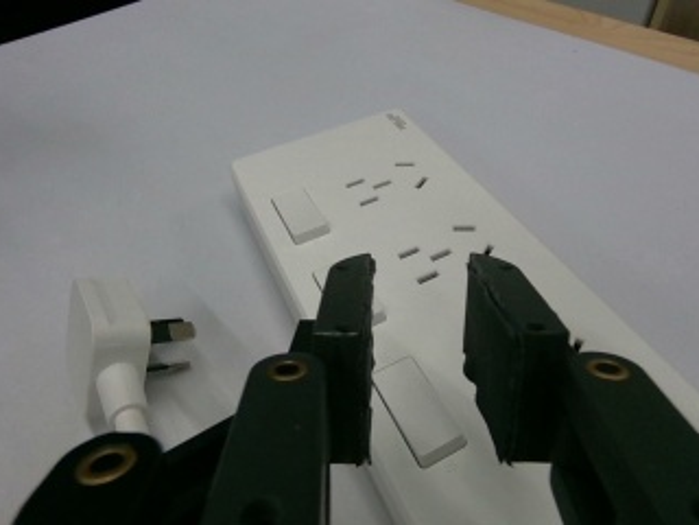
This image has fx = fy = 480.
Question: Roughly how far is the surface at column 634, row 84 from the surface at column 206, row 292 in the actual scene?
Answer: 26.5 cm

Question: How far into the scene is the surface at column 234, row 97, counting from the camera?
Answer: 29.6 cm

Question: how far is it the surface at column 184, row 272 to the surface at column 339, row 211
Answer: 7.2 cm

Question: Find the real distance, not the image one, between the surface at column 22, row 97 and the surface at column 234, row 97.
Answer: 14.1 cm

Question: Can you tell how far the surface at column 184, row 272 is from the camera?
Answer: 20.1 cm

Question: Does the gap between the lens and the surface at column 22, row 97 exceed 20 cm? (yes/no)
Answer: yes

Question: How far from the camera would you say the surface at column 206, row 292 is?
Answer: 19.3 cm

